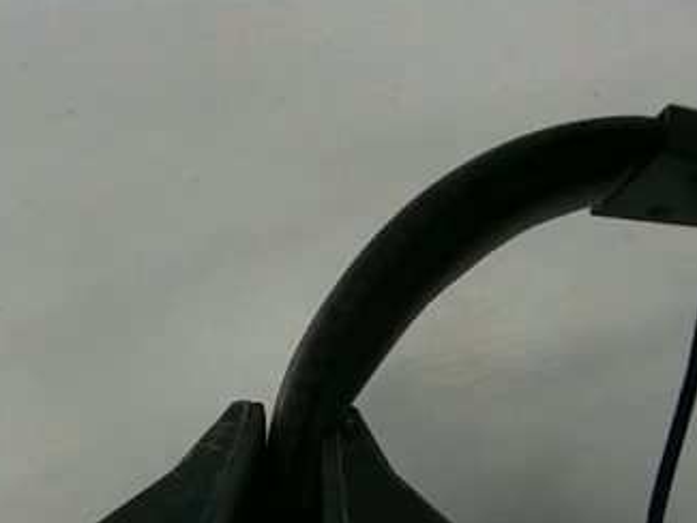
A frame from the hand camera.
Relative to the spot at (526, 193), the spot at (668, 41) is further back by 0.23 m.
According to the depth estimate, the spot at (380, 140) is 0.35 m from the camera.
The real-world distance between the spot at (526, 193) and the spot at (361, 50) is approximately 0.23 m.
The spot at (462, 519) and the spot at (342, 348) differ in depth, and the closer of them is the spot at (342, 348).
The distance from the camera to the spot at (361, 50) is 0.36 m.
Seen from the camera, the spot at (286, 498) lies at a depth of 0.12 m.
